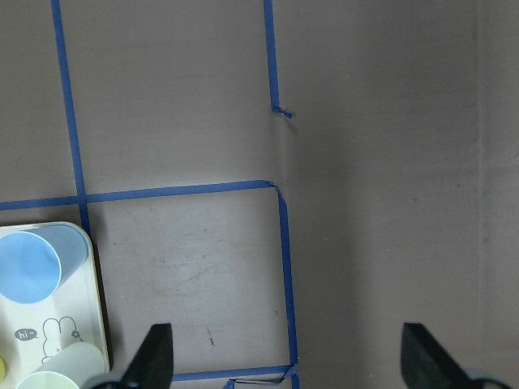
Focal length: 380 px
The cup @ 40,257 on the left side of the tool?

yes

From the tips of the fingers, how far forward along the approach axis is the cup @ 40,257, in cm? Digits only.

28.4

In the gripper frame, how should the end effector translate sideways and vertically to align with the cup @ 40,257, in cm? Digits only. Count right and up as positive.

-27.9, -4.9

